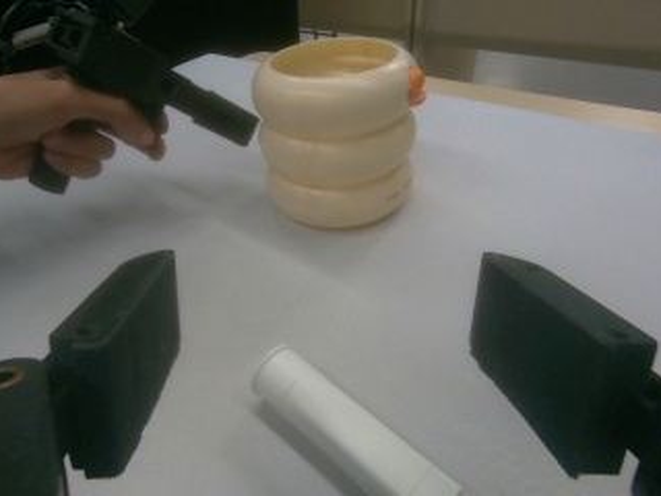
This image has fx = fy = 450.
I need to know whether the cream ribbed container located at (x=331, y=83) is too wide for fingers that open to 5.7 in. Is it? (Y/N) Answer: N.
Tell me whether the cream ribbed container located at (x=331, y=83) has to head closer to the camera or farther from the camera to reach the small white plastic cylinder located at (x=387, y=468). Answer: closer
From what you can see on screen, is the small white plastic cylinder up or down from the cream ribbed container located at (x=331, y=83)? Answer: down
